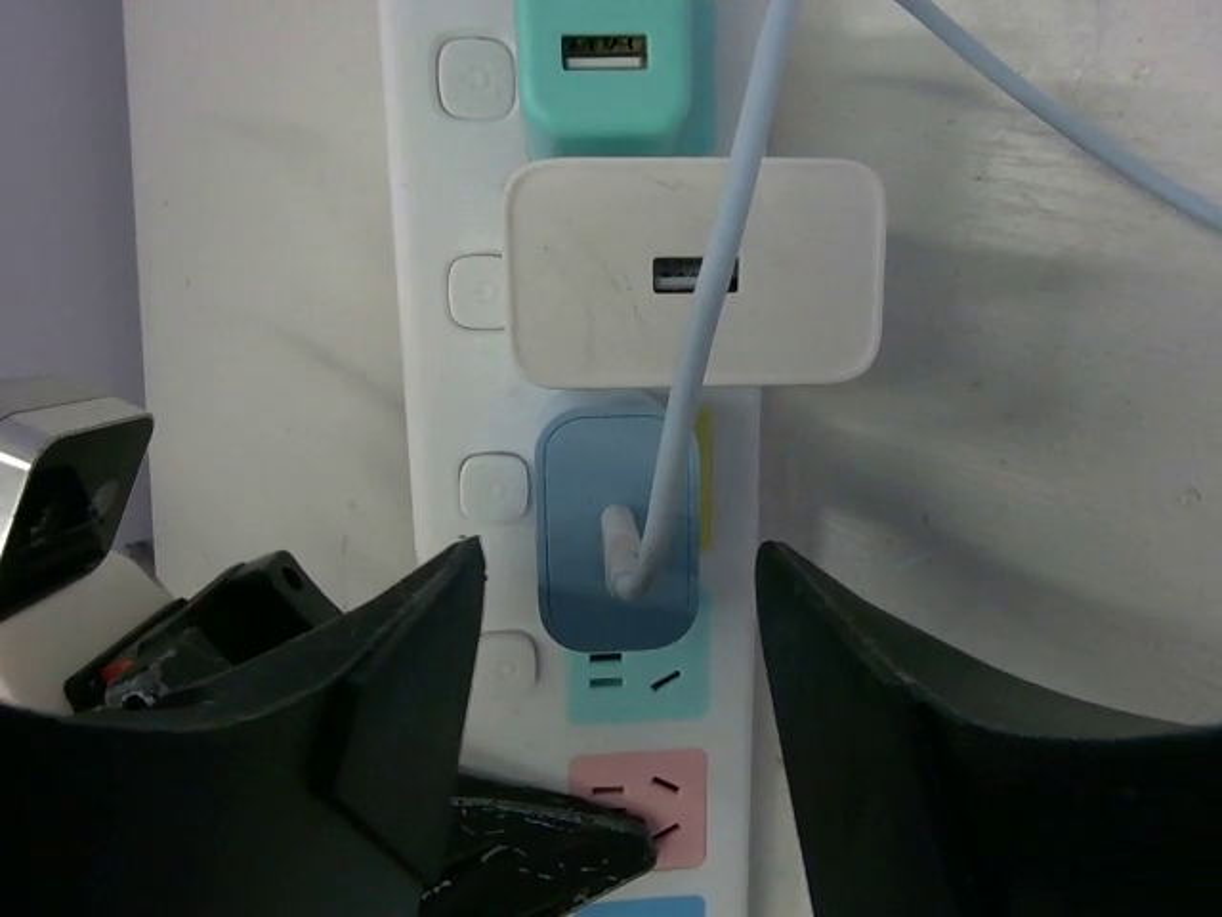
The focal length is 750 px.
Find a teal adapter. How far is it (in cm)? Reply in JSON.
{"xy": [613, 71], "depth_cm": 10.5}
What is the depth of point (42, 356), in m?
0.48
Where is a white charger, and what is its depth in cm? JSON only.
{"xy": [604, 234], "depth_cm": 10.1}
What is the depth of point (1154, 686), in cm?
14.0
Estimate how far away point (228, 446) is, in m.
0.41
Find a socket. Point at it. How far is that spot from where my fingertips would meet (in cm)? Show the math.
Where the fingertips would meet: at (619, 561), depth ≈ 14.9 cm
Socket: at (655, 686), depth ≈ 17.2 cm
Forward = object depth - fingertip depth = 17.2 - 14.9 = 2.3 cm
Right of the fingertips ≈ 0.8 cm
Down from the fingertips ≈ 3.2 cm
Total distance = √(forward² + right² + down²) = √(2.3² + 0.8² + 3.2²) = 4.0 cm
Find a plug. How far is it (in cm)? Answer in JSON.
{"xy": [596, 453], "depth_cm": 11.4}
